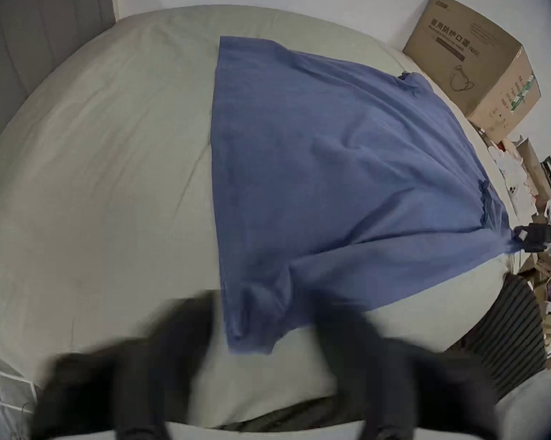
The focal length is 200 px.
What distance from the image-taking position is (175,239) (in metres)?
0.144

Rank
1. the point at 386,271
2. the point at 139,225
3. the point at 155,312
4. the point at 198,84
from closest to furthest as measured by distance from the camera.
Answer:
the point at 155,312, the point at 139,225, the point at 386,271, the point at 198,84

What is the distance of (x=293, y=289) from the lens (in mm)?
151

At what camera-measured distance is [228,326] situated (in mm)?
132

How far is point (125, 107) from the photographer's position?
18.6 centimetres

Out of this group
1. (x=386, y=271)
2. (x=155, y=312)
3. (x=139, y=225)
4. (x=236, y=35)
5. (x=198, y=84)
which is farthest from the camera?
(x=236, y=35)

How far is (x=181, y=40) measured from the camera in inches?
11.23

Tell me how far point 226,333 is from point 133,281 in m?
0.079

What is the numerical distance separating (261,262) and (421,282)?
0.588ft

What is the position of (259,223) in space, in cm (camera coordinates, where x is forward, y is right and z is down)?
(16.5, -1.3, 0.3)

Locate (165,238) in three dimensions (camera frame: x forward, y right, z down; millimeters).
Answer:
(143, -85, 15)

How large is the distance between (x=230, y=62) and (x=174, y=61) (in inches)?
3.88

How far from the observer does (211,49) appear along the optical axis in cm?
27.7

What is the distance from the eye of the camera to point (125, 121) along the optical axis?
17.7cm

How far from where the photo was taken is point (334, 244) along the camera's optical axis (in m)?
0.174

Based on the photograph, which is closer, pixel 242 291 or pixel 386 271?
pixel 242 291

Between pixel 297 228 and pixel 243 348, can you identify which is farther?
pixel 297 228

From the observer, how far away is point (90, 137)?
6.26 inches

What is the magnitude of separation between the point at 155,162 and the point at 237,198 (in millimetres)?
88

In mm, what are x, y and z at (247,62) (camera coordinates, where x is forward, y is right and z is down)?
(265, -43, -256)

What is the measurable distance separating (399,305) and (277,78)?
33.3cm

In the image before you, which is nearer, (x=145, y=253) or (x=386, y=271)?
(x=145, y=253)

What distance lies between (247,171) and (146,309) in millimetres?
144
